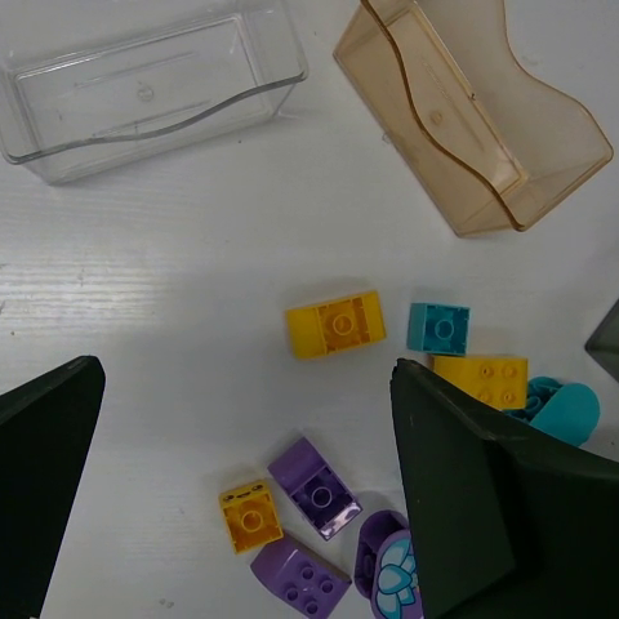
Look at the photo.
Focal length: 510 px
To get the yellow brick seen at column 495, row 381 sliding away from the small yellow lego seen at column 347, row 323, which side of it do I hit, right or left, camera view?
Left
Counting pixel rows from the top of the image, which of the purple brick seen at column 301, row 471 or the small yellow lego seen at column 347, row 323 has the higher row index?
The purple brick
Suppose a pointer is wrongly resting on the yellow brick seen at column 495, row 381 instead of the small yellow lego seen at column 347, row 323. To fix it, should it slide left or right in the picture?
Left
